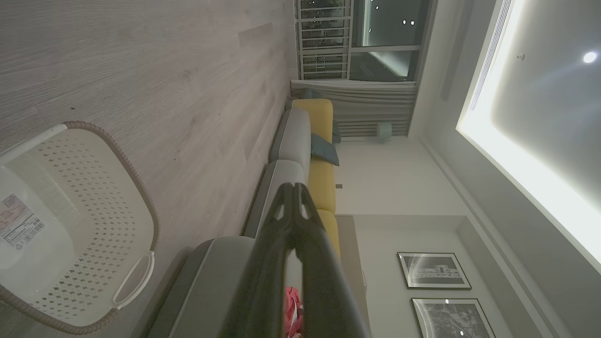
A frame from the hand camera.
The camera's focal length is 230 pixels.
Ranking the surface at (409, 256) and the surface at (477, 159) by depth, the farther comes out as the surface at (477, 159).
The surface at (352, 161) has a depth from the camera of 13.1 feet.
Between the surface at (545, 266) and the surface at (401, 54), the more distant from the lens is the surface at (401, 54).
The depth gap between the surface at (66, 320) and the farther surface at (501, 24) is 8.6 feet.
